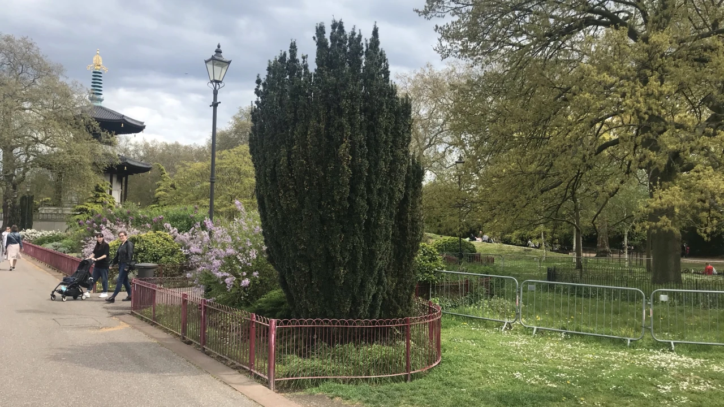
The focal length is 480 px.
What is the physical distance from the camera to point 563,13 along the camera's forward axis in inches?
612

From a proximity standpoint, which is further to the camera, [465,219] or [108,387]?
[465,219]

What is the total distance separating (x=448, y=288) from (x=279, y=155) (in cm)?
658

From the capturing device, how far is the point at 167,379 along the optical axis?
581 centimetres

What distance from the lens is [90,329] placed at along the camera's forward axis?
8469 millimetres

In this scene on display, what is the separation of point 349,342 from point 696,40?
44.3ft

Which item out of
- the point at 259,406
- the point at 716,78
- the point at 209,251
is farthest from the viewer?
the point at 716,78

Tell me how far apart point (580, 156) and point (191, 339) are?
39.1 feet

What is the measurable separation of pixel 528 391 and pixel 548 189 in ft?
43.0

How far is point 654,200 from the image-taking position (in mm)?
11469

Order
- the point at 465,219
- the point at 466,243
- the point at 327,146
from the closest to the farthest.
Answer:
the point at 327,146 < the point at 465,219 < the point at 466,243

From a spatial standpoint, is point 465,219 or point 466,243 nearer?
point 465,219

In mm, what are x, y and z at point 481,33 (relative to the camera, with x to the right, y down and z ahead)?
(4131, -5869, 16656)

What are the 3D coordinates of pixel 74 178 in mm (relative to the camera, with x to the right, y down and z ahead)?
(-20773, -1821, 34906)

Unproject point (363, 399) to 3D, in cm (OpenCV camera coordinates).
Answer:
(2, 212, 523)

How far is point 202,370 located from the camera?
6250 millimetres

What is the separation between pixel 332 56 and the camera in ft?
22.2

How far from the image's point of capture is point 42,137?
34.5 m

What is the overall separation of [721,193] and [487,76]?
377 inches

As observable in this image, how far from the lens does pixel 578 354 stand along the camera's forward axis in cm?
744

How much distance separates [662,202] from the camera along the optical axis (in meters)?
11.0

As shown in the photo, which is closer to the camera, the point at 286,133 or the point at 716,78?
the point at 286,133

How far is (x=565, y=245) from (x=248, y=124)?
34.5 meters
